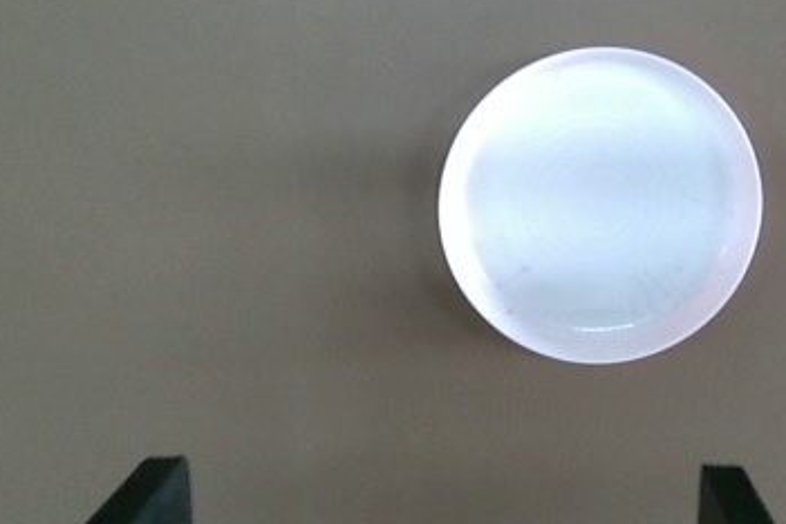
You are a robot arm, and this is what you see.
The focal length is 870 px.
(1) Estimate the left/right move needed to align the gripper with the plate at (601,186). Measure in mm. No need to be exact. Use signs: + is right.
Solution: 68
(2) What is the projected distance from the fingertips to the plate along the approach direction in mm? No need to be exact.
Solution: 348
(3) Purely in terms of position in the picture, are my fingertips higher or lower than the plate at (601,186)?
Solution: lower
